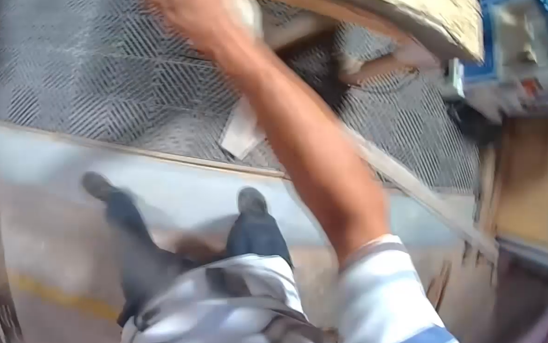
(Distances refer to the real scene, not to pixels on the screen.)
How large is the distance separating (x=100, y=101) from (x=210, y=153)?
54.8 centimetres

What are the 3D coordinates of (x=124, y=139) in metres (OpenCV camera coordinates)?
(-0.642, -0.130, 1.102)

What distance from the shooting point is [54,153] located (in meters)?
0.99

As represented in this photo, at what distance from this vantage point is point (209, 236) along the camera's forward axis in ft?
3.03

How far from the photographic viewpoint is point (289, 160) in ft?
0.86

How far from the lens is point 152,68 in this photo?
107.5 cm

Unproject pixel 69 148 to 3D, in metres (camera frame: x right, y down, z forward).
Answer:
(-0.889, -0.079, 1.015)

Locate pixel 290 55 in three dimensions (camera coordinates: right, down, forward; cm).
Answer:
(9.3, -52.2, 123.3)

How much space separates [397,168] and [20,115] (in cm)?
192.6

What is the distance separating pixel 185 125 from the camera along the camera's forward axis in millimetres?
1158

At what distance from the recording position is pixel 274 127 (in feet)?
0.81

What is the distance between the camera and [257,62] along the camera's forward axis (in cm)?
22.2

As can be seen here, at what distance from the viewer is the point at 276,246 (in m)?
0.66

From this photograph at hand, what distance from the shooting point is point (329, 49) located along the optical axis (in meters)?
1.25
